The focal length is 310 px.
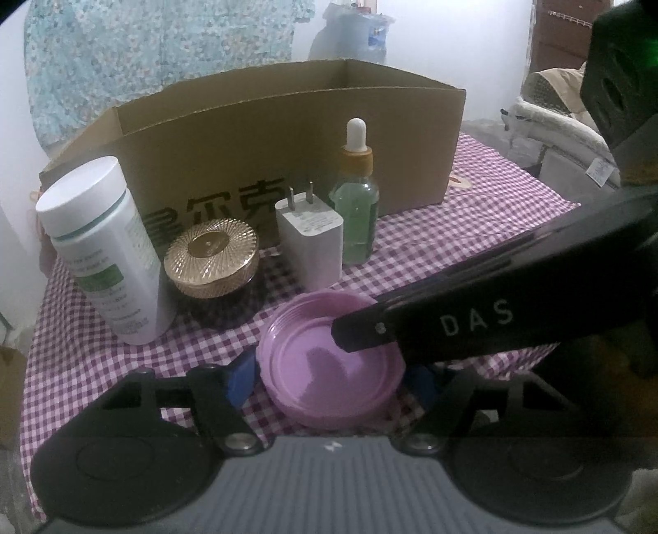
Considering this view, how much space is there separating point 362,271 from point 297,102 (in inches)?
4.65

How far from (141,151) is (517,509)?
8.03 inches

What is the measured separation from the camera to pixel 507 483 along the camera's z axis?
4.2cm

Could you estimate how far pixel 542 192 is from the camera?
309 mm

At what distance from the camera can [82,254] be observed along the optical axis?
4.27 inches

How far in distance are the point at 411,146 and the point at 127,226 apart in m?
0.198

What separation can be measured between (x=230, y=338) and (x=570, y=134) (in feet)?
2.442

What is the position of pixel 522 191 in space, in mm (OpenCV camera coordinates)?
(234, -108, 308)

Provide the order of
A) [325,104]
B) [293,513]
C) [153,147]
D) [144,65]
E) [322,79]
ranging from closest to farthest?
1. [293,513]
2. [153,147]
3. [325,104]
4. [322,79]
5. [144,65]

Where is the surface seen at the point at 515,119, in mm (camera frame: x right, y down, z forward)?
(443, -384, 560)

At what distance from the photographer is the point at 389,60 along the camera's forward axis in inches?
54.75

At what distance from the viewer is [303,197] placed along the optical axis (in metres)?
0.187

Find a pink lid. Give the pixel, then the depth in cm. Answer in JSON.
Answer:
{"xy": [329, 365], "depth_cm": 12.8}

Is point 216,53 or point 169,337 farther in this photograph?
point 216,53

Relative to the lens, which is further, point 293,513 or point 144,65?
point 144,65

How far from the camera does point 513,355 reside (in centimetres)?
16.0

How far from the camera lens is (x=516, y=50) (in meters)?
1.695

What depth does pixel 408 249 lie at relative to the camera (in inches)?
8.80
